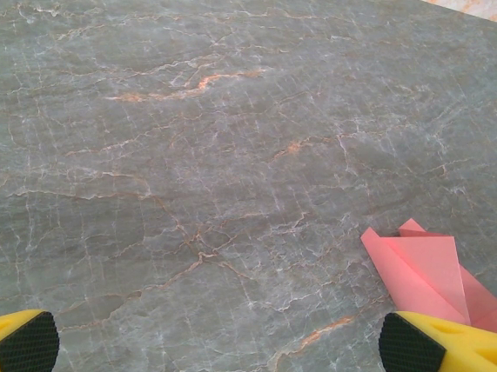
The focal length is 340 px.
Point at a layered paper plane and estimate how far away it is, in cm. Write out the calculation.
Location: (422, 274)
Endpoints: (396, 305), (458, 261)
Apparent span = √((458 - 396)² + (305 - 261)²) = 76 px
Actual span ≈ 6.5 cm
Depth = focal length × actual span / apparent span = 340 × 6.5 / 76 = 29.1 cm
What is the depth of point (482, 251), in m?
0.36
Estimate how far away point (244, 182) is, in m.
0.31
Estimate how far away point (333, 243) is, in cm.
31.0
